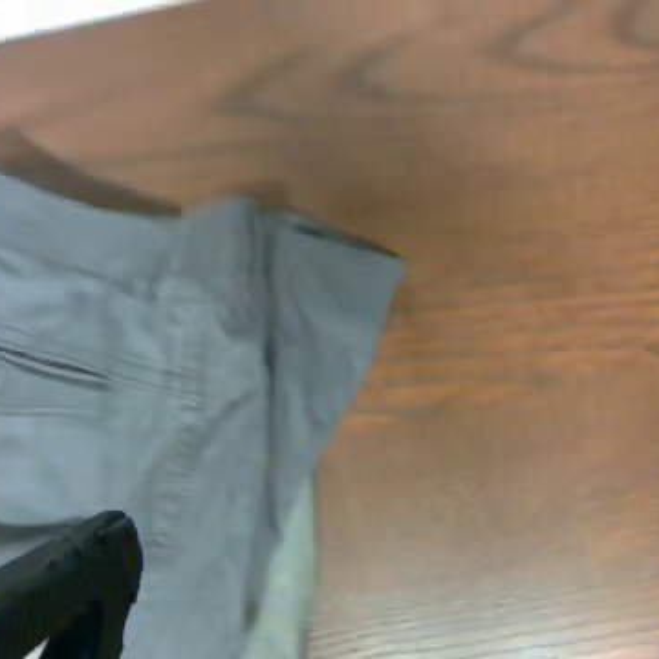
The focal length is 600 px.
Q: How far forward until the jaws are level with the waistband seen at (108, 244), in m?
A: 0.259 m
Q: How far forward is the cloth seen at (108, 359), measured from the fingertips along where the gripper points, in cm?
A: 20.0 cm
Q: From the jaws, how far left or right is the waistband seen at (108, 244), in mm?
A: left 180 mm
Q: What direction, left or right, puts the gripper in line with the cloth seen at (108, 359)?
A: left
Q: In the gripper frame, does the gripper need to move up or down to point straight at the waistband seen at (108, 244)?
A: down
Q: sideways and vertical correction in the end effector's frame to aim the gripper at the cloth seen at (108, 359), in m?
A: left 0.162 m / down 0.077 m
